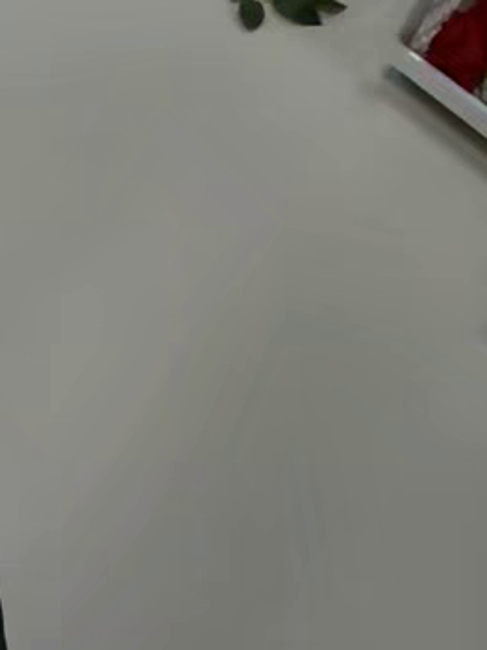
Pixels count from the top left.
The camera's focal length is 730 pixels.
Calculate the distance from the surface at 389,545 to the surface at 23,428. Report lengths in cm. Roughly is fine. 22
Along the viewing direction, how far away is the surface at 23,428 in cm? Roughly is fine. 41
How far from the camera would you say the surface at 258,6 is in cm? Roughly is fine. 69
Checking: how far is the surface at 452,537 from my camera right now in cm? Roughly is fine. 47
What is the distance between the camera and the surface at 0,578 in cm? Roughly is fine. 37
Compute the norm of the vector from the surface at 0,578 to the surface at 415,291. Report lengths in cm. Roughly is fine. 35
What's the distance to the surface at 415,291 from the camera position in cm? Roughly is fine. 57
